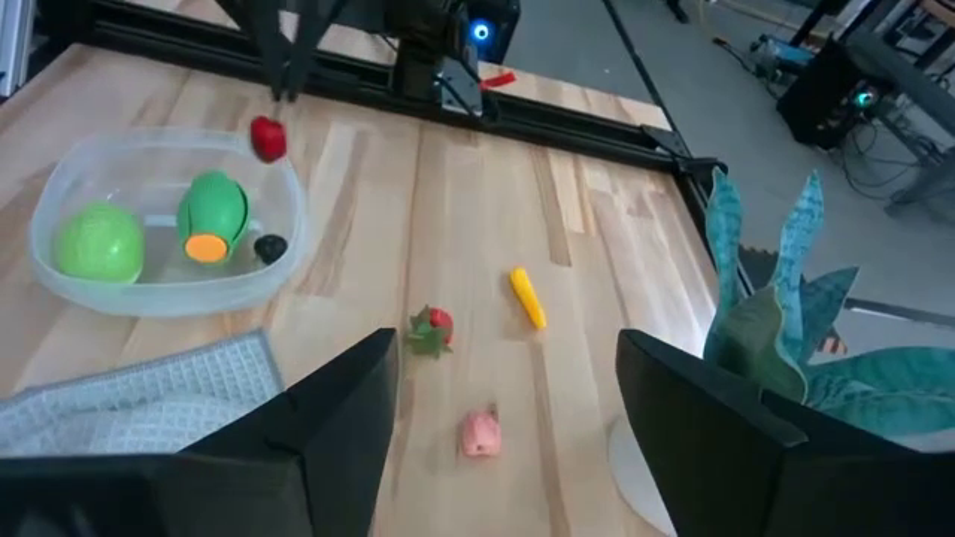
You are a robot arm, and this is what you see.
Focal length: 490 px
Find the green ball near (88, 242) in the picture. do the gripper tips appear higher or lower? Lower
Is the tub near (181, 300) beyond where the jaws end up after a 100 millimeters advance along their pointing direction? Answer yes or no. Yes
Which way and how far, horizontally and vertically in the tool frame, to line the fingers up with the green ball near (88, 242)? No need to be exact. 0.26 meters to the left and 0.04 meters down
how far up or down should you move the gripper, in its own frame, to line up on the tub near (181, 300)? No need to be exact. 0.07 meters down
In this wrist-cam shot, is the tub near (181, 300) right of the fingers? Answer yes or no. No
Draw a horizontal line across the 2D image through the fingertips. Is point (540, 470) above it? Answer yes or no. No
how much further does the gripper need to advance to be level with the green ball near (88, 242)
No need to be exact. Around 0.20 meters
